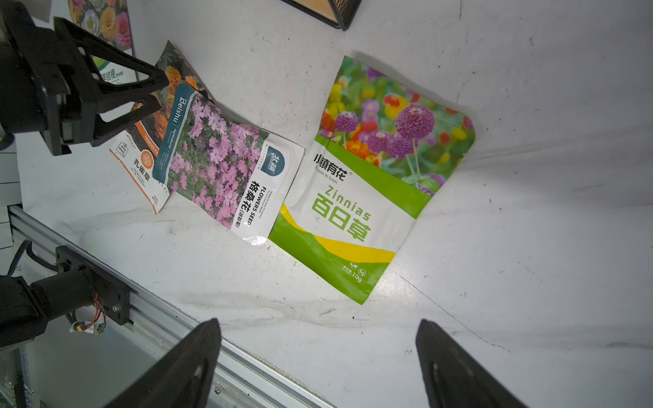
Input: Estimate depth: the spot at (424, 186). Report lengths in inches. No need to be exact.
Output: roughly 7 inches
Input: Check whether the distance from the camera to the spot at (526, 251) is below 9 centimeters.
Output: nope
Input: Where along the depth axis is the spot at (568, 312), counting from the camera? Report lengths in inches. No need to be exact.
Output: roughly 7 inches
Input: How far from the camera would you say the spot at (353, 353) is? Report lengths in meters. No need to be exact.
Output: roughly 0.24 meters
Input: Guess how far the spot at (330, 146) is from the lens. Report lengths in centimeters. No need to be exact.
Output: roughly 21 centimeters
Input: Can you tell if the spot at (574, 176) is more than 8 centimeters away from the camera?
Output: yep
